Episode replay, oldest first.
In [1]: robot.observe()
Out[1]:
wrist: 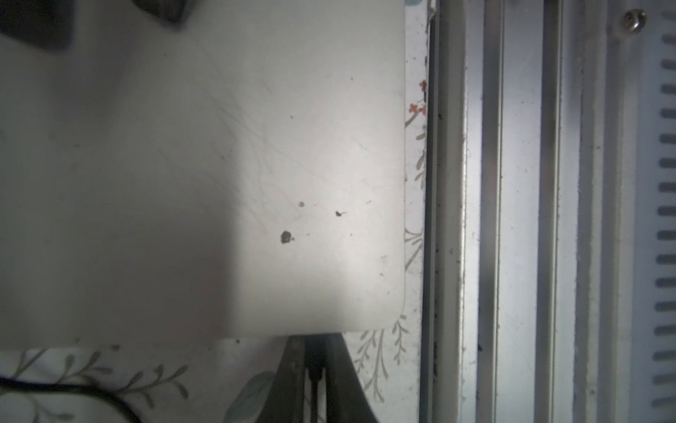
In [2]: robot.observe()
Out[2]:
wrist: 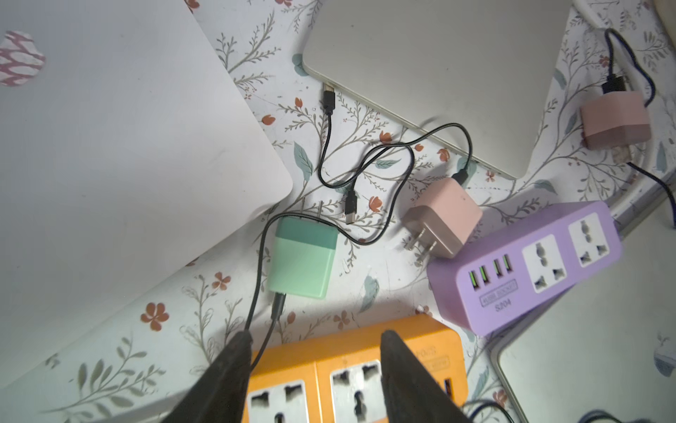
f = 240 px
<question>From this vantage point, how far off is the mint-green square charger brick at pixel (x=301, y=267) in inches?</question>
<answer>around 6.1 inches</answer>
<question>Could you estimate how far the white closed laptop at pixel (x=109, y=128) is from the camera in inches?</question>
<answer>around 5.6 inches</answer>
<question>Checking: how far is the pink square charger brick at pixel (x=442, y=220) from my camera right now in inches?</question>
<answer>around 6.7 inches</answer>
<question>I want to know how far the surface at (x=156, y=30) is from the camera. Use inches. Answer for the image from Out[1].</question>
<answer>around 3.0 inches</answer>
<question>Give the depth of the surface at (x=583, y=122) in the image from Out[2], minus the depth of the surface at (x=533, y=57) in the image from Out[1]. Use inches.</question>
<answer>4.5 inches</answer>
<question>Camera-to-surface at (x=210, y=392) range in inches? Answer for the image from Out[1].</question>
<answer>around 3.6 inches</answer>
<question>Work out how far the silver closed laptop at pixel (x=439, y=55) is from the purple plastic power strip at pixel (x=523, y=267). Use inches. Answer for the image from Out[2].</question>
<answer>around 6.4 inches</answer>
